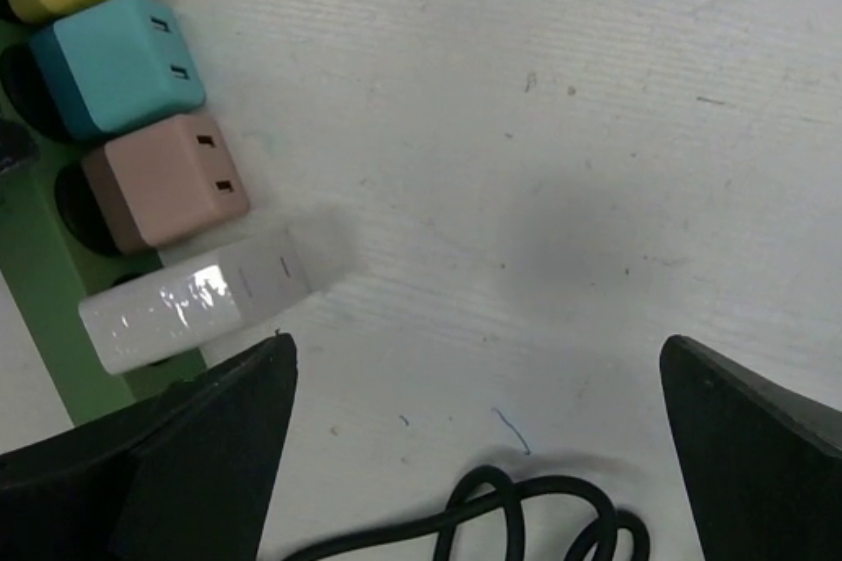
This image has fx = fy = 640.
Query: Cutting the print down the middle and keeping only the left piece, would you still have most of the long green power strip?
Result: Yes
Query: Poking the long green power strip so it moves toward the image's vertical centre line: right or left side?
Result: Left
